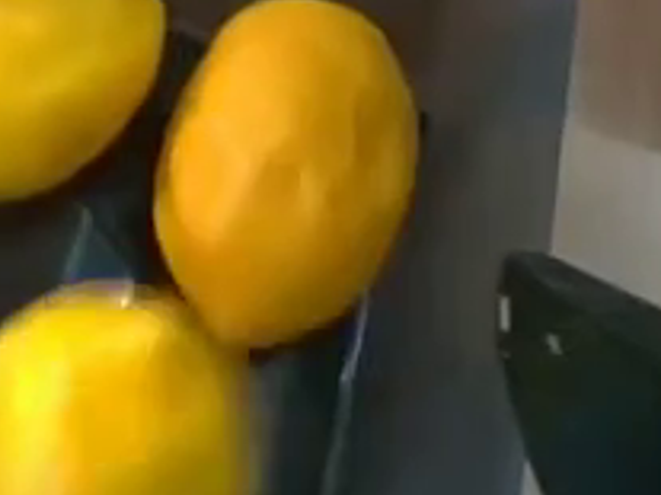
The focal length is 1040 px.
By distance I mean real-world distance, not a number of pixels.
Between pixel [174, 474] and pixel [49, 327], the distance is 35 millimeters.
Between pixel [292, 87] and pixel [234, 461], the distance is 75 millimeters.
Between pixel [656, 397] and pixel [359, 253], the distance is 133 millimeters.
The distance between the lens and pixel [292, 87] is 214 millimeters.
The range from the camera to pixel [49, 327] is 190 millimeters.
